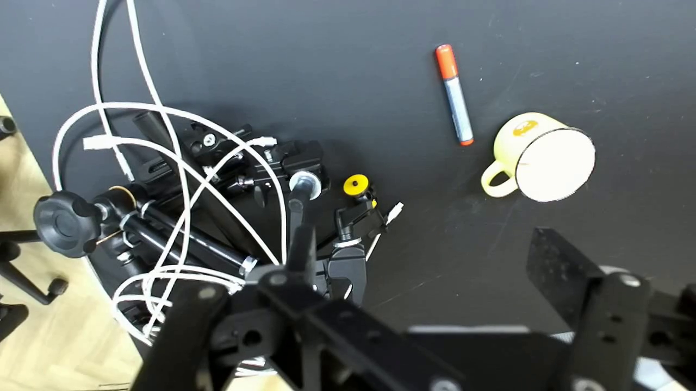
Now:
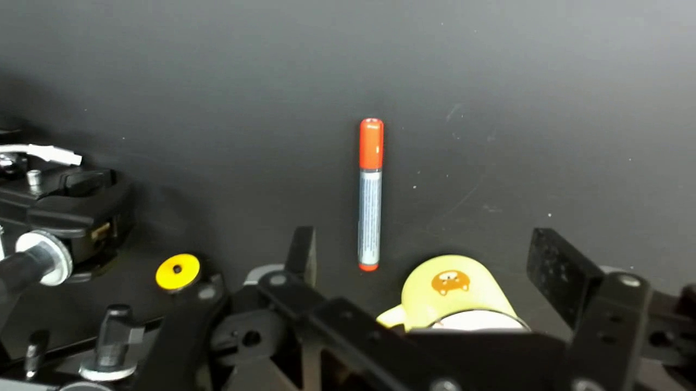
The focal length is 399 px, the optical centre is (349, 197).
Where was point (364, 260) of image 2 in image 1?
[463, 139]
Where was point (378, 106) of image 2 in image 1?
[443, 36]
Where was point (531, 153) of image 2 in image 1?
[551, 26]
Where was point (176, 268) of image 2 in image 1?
[354, 183]
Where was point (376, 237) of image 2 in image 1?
[467, 121]
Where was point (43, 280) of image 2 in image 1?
[310, 197]
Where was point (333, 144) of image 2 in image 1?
[421, 72]
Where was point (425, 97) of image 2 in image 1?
[471, 18]
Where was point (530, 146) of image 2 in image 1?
[549, 22]
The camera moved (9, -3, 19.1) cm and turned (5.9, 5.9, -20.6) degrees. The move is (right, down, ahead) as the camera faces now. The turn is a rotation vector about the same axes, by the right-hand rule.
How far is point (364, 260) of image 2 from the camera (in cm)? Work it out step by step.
Same point in image 1: (463, 139)
Lens distortion: small
With the camera's turn undone = (463, 139) rotated by (-5.9, -5.9, 20.6) degrees = (425, 216)
Disparity in x = 425 - 364 = 61 px
Pixels from centre = 425 - 349 = 76 px
Depth = (focal length × move right - pixels from centre × move ahead) / disparity = (399 × 9 - 76 × 19.1) / 61 = (3591 - 1451.6) / 61 = 2139.4 / 61 = 35.1 cm
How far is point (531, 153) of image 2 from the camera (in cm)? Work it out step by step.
Same point in image 1: (551, 26)
Lens distortion: small
With the camera's turn undone = (551, 26) rotated by (-5.9, -5.9, 20.6) degrees = (534, 147)
Disparity in y = 147 - 153 = -6 px, too small to triangulate
Estimated depth ≈ 32.4 cm
